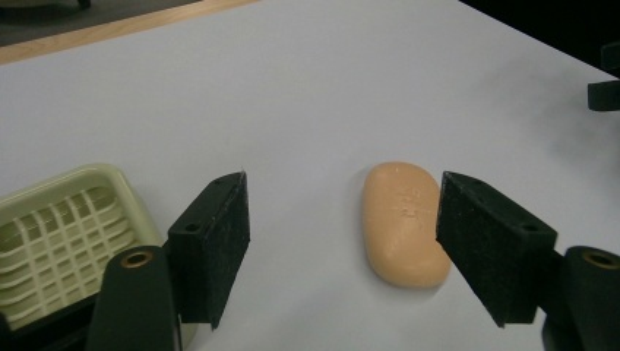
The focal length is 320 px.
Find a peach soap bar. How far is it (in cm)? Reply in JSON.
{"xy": [407, 258], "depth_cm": 18.8}
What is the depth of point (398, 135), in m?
0.28
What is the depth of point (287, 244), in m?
0.21
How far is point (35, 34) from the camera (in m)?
1.37
